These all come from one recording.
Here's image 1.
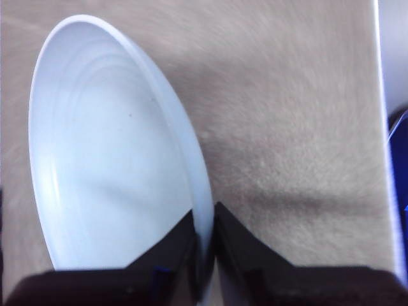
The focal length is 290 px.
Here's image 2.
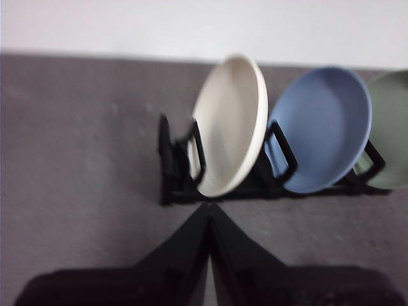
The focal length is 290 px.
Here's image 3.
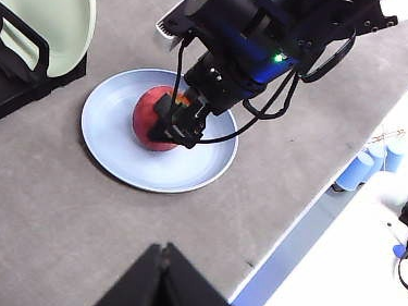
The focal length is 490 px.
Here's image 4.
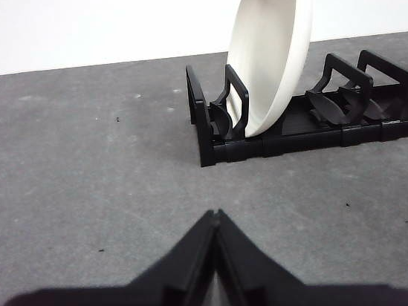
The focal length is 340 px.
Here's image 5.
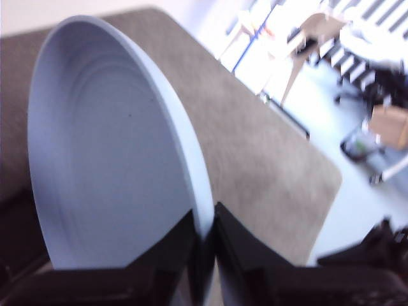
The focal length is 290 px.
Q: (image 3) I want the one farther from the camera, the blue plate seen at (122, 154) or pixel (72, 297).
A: The blue plate seen at (122, 154)
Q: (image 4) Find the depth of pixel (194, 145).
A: 41.3 centimetres
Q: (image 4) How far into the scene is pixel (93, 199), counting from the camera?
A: 33.7 centimetres
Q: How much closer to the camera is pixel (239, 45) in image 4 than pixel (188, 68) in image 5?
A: 35.9 centimetres
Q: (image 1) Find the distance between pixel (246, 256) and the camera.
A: 8.4 centimetres
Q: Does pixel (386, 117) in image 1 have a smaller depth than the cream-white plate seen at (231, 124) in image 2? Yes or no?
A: Yes
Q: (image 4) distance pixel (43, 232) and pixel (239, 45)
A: 32.0 centimetres
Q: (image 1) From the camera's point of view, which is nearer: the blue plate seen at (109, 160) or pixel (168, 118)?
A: Pixel (168, 118)
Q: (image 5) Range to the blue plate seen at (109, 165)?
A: 19.5 centimetres
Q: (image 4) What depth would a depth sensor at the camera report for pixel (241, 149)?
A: 37.2 centimetres
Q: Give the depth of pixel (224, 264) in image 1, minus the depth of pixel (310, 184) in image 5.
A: -65.0 centimetres
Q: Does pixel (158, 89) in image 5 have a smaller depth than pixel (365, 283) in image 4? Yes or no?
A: Yes
